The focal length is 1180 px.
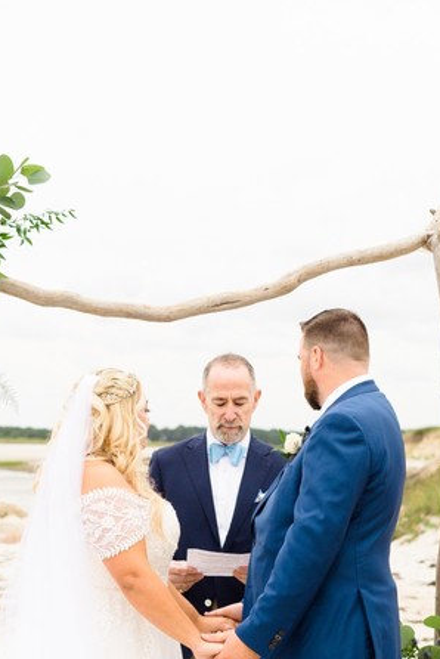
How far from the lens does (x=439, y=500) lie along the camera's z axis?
2043 cm

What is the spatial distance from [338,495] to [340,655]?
55 cm

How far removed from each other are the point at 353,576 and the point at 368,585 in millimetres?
58

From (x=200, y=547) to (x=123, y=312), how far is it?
1.14 metres

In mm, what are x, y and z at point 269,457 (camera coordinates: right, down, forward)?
(231, 591, 5467)

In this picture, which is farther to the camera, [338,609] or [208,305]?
[208,305]

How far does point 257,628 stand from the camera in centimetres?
397

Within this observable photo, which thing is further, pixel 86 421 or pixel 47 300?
pixel 47 300

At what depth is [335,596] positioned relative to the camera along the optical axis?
3.99m

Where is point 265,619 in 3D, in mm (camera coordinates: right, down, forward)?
(157, 988, 3963)

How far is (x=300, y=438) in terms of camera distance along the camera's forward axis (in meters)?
5.23

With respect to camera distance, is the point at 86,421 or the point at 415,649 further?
the point at 415,649

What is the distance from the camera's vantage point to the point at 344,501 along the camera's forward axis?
12.9 ft

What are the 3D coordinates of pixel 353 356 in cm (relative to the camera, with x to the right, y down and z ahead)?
(48, 10, 430)

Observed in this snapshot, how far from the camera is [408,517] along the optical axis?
20.3 m

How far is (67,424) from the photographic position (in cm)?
411

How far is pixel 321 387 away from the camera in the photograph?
4.29 m

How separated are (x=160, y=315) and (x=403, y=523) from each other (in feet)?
50.5

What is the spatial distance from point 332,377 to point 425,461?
20.8 m

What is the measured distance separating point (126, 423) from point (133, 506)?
0.99ft

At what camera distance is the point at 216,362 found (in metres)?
5.35
